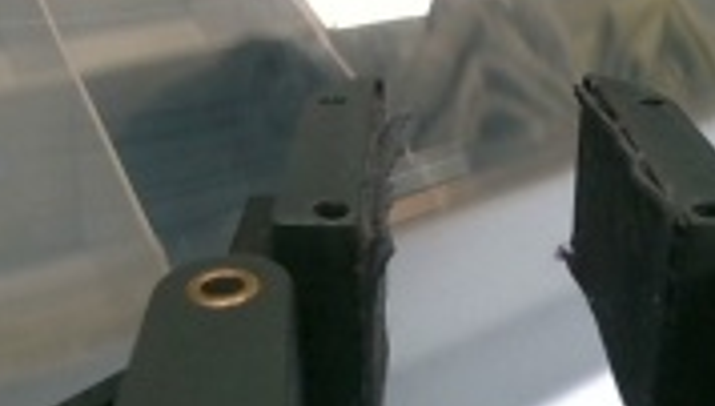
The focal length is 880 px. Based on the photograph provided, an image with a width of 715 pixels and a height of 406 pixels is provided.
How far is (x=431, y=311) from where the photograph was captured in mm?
201

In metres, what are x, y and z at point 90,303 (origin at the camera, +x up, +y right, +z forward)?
(-0.013, -0.036, 0.120)

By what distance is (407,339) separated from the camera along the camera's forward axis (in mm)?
209

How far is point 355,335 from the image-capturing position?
0.079 meters

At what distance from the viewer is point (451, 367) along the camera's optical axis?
9.17 inches

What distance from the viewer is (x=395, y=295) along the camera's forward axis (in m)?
0.182

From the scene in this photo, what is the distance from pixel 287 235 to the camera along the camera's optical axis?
0.076 meters

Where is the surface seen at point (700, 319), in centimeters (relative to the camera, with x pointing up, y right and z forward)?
(-1.0, 3.0, 7.7)

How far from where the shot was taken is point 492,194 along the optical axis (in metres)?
0.169

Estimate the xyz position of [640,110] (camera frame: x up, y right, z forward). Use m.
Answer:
(0.010, 0.031, 0.095)

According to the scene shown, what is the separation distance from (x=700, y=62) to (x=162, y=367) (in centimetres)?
19.5

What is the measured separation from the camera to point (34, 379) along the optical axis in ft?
0.375

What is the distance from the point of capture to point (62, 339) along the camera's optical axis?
113 mm

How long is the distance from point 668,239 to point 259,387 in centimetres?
3.8
